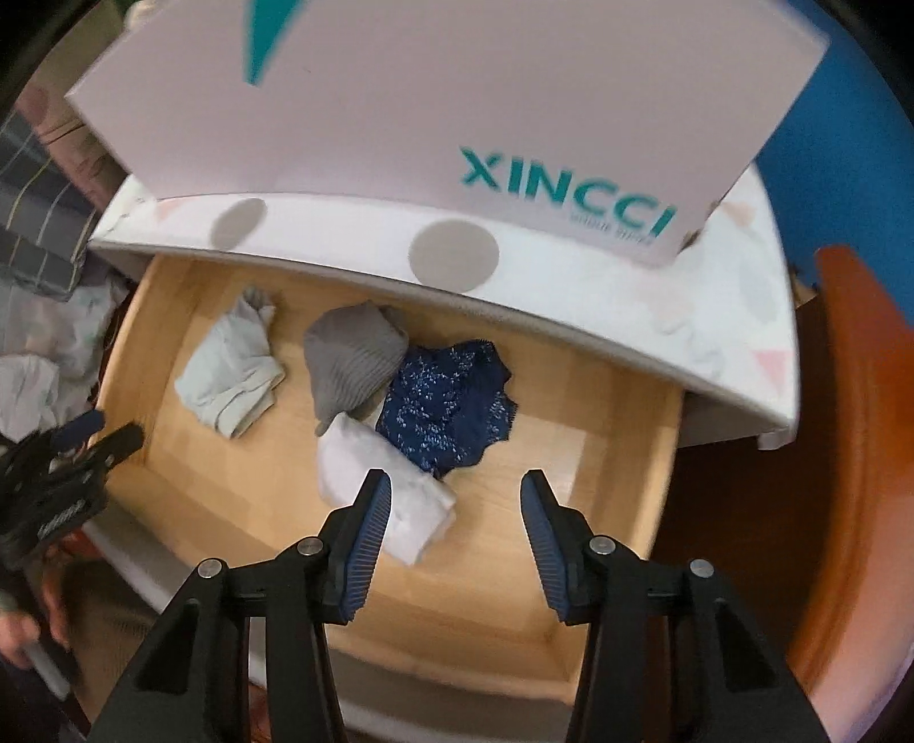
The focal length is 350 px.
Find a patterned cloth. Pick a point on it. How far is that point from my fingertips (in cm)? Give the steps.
Where the fingertips would meet: at (453, 489), depth ≈ 12.9 cm
Patterned cloth: at (449, 406), depth ≈ 22.2 cm
Ahead = object depth - fingertip depth = 22.2 - 12.9 = 9.3 cm
Right of the fingertips ≈ -0.2 cm
Down from the fingertips ≈ -2.7 cm
Straight-line distance = √(ahead² + right² + down²) = √(9.3² + (-0.2)² + (-2.7)²) = 9.7 cm
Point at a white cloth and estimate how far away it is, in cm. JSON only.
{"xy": [229, 378], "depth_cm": 23.5}
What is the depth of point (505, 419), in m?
0.236
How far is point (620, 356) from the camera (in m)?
0.118
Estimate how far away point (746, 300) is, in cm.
11.5
